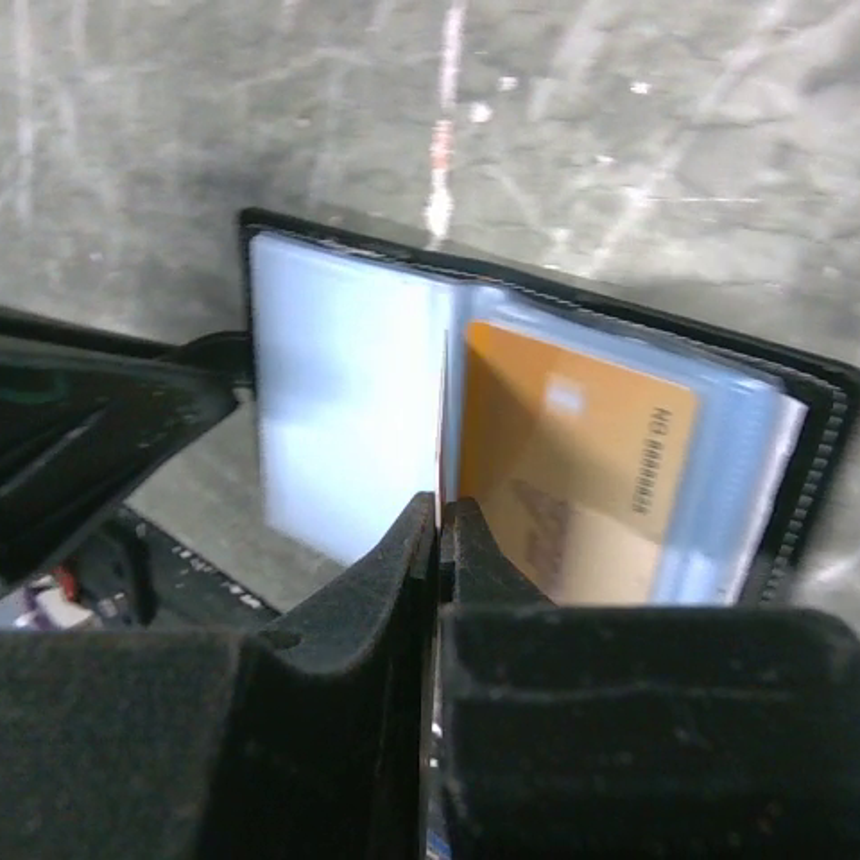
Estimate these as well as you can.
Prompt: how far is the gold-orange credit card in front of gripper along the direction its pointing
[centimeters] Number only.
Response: 1.2

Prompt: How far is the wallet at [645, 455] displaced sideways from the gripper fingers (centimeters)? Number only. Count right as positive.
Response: 3.8

